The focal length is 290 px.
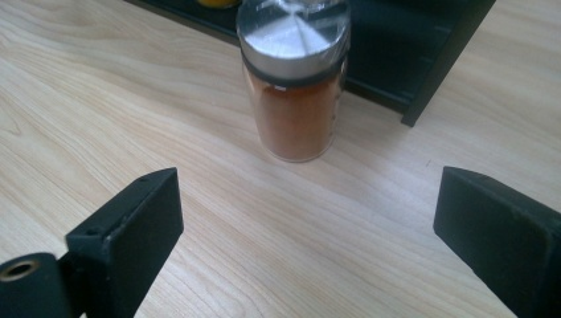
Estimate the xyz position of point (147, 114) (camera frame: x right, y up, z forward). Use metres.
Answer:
(-0.119, 0.040, 0.257)

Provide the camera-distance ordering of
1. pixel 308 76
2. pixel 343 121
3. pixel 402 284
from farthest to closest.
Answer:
pixel 343 121
pixel 402 284
pixel 308 76

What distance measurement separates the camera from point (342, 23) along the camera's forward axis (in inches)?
5.40

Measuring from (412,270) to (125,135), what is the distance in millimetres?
248

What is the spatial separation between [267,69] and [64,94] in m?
0.24

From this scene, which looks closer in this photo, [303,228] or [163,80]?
[303,228]

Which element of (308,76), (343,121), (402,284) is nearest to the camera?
(308,76)

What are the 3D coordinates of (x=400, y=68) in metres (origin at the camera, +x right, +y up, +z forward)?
(0.101, 0.076, 0.241)

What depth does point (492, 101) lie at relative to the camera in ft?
0.78

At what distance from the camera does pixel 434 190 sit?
0.687 feet

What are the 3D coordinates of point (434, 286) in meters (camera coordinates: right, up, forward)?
(0.099, -0.082, 0.184)

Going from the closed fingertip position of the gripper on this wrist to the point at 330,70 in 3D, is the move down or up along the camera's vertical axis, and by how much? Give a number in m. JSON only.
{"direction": "up", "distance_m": 0.051}

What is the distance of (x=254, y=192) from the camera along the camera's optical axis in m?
0.22

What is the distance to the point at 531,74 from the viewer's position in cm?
24.5

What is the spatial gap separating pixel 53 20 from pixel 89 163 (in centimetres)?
20.1

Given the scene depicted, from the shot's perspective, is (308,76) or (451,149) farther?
(451,149)

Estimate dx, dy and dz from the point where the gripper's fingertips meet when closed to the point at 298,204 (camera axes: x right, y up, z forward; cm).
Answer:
(0.5, -2.7, 10.0)

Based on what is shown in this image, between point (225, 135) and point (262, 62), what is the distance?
0.367 ft

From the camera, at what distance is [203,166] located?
231 millimetres

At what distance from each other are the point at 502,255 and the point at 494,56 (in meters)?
0.26

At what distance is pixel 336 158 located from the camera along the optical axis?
22.6 cm

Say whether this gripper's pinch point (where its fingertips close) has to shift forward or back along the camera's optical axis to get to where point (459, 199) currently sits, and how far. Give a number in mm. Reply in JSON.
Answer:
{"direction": "back", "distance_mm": 28}

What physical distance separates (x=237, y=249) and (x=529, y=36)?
0.32 meters

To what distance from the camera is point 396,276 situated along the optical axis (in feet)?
0.62

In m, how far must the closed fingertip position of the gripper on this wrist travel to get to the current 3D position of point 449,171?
0.05

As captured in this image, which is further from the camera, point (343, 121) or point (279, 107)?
point (343, 121)

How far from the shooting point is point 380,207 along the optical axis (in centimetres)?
20.7
